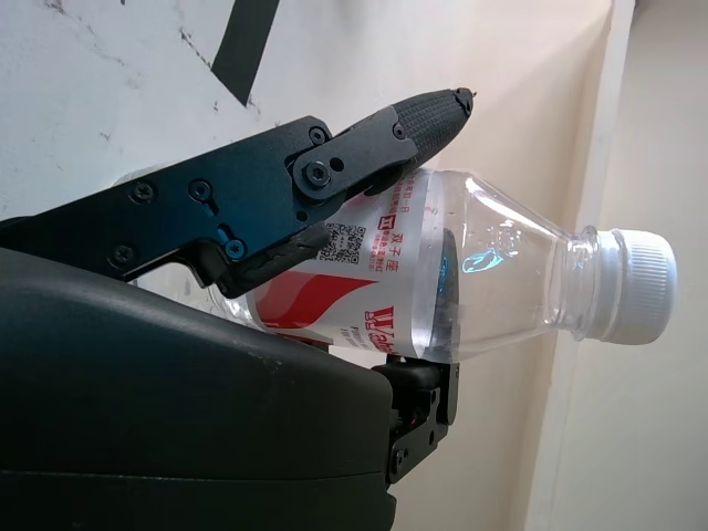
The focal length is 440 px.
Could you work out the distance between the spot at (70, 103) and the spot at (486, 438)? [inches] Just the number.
26.2
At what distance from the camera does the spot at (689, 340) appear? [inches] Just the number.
25.9
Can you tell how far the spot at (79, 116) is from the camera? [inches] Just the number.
5.9
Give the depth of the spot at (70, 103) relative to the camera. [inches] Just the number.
5.8
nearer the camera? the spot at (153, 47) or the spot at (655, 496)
spot at (153, 47)
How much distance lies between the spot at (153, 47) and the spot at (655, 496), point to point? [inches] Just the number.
32.5
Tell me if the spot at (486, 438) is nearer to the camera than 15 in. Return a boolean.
False
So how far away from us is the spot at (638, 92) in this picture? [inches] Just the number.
27.7
